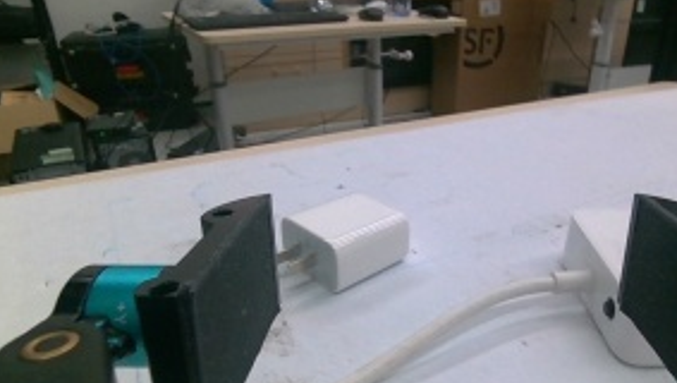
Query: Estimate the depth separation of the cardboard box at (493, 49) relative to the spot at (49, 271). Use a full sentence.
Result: The front-to-back separation from the spot at (49, 271) back to the cardboard box at (493, 49) is 2.32 m.
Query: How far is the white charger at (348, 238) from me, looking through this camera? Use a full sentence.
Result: The white charger at (348, 238) appears at a camera distance of 0.25 m.
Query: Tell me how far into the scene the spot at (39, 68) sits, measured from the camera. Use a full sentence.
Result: In this image, the depth of the spot at (39, 68) is roughly 2.74 m.
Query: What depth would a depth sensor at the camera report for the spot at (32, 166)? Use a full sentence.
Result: Relative to the camera, the spot at (32, 166) sits at a depth of 1.37 m.
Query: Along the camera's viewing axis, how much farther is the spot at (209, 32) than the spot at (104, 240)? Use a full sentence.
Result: With the spot at (104, 240) set to zero depth, the spot at (209, 32) sits at 1.07 m.
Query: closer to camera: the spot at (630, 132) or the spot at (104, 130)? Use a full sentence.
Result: Of the spot at (630, 132) and the spot at (104, 130), the one in front from the camera's view is the spot at (630, 132).
